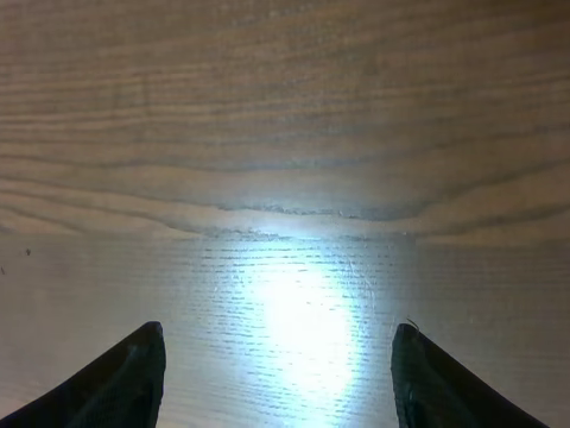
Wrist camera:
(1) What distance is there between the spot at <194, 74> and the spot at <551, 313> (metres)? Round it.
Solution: 0.25 m
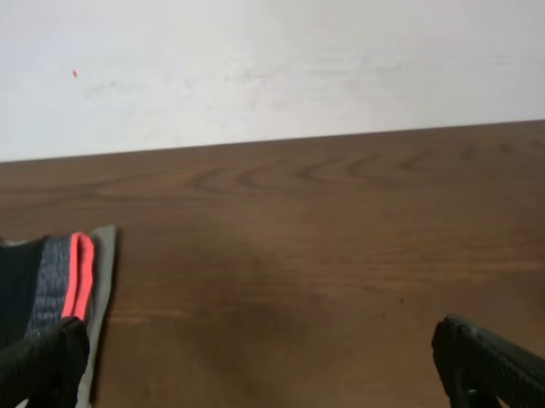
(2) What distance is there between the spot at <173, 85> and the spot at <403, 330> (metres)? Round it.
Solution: 0.52 m
